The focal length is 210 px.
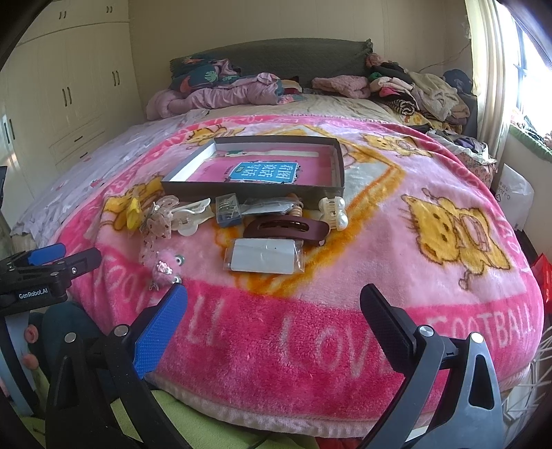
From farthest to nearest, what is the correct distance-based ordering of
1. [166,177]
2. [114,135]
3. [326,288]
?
[114,135] → [166,177] → [326,288]

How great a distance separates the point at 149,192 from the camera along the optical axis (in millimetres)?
376

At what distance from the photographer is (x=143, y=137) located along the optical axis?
86.4 centimetres

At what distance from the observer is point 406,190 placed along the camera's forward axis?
0.328 metres

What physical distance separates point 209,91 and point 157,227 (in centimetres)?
143.7

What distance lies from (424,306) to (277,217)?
202 millimetres

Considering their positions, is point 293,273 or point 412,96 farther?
point 412,96

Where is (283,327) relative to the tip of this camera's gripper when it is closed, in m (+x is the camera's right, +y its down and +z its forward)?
(0.008, 0.056, 0.050)

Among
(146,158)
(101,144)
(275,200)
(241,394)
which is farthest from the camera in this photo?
(101,144)

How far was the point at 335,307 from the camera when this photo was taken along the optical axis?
0.617 ft

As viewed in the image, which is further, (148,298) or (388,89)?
(388,89)

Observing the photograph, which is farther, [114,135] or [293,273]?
[114,135]

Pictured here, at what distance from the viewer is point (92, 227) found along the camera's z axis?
32.3 cm

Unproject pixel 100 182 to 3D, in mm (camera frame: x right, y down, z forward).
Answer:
(-551, -139, 492)

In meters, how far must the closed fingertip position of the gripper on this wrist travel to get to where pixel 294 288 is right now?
0.086

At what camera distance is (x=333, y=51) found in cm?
144.2

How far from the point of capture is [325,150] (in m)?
0.447

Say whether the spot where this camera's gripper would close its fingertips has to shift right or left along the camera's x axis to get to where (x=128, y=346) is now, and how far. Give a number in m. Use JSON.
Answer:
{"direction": "left", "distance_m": 0.056}

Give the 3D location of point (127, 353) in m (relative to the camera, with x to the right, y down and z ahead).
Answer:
(-0.052, 0.045, 0.051)

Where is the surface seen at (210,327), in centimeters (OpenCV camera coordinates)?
(-6.2, 9.8, 18.5)

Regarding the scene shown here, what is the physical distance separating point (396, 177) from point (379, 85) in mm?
1437

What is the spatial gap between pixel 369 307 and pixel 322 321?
0.318 ft

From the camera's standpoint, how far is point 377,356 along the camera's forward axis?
0.491 ft

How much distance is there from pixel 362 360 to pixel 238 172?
0.358m

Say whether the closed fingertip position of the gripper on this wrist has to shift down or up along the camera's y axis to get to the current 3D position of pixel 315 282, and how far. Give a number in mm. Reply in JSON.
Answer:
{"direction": "down", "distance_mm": 21}

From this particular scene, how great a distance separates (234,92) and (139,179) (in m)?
1.120

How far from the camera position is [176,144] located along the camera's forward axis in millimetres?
613
